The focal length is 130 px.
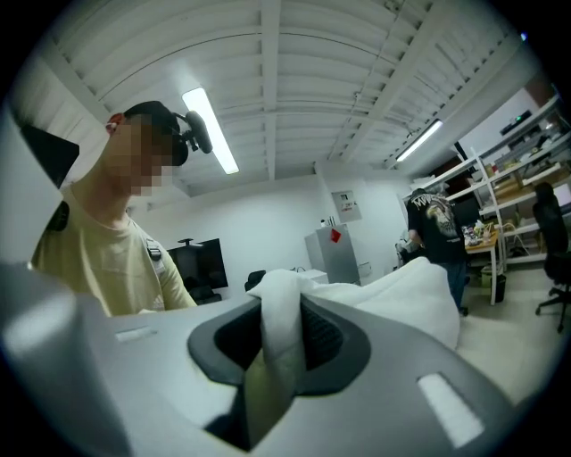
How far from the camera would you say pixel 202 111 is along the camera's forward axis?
1153 millimetres
